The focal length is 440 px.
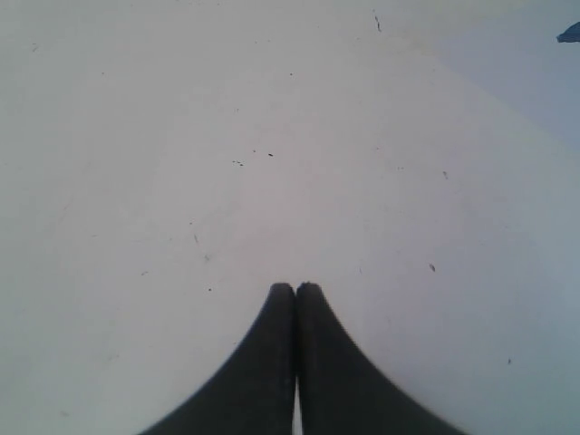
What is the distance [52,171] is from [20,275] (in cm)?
8.2

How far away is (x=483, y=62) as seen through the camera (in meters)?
0.39

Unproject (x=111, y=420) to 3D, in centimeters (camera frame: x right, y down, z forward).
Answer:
(-8.1, 10.2, 20.5)

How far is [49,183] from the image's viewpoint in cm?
30.0

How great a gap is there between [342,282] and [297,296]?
0.15 metres

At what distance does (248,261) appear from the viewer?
0.26 meters

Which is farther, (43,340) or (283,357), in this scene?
(43,340)

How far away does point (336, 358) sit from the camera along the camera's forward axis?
0.08 metres

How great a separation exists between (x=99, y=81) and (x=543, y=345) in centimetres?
36.6

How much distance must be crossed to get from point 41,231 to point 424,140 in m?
0.26

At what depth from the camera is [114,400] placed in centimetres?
21.1

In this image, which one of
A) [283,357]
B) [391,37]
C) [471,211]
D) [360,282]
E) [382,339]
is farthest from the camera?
[391,37]

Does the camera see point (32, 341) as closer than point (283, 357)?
No

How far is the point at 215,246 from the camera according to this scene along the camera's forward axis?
266 mm

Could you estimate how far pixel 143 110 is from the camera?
351 mm

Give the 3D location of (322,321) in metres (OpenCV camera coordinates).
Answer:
(0.007, 0.026, 0.094)

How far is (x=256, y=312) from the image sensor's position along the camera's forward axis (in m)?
0.24

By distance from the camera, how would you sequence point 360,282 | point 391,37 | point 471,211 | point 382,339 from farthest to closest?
point 391,37 > point 471,211 > point 360,282 > point 382,339

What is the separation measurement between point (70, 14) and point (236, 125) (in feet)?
0.82

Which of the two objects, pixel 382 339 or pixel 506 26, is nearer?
pixel 382 339

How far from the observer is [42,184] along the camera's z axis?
30.0cm

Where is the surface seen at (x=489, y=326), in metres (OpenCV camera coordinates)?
(0.104, 0.067, 0.233)

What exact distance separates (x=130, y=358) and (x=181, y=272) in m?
0.05
